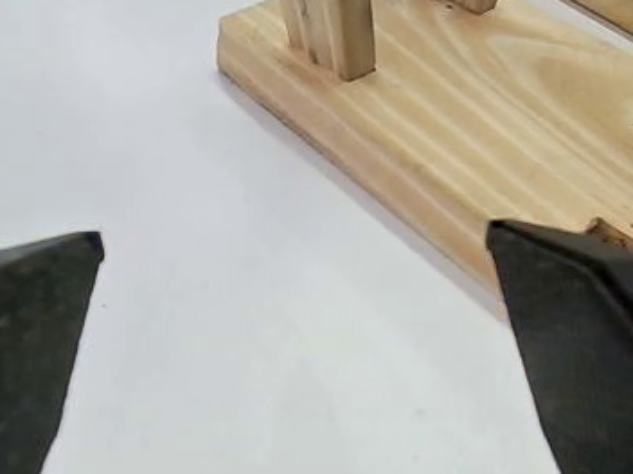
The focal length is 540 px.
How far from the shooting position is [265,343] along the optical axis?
17.5cm

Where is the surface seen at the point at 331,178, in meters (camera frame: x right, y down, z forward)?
(0.006, -0.024, 0.222)

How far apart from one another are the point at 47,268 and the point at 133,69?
195mm

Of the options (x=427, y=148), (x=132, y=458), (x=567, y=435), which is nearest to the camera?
(x=567, y=435)

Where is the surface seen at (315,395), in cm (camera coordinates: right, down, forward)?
(-0.1, 4.8, 16.7)

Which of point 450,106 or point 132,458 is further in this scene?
point 450,106

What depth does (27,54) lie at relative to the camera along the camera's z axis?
24.2cm

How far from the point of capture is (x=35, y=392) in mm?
72

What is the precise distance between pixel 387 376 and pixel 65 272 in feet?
0.384

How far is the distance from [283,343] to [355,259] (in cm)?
4.4

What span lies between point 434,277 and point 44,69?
0.195m

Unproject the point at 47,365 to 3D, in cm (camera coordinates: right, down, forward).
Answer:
(-3.9, 1.9, 7.6)

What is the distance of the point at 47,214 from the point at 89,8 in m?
0.140

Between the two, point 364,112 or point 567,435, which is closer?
point 567,435

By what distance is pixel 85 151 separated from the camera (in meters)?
0.212

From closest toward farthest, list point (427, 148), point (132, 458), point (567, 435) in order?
point (567, 435), point (132, 458), point (427, 148)

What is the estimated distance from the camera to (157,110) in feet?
0.763

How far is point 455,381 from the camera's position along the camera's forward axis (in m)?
0.177

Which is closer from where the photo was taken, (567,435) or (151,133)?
(567,435)

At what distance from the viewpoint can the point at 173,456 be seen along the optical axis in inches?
5.88

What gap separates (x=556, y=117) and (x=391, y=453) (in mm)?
146

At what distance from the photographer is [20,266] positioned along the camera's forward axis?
0.070 meters

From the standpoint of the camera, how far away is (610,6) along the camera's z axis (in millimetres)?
307
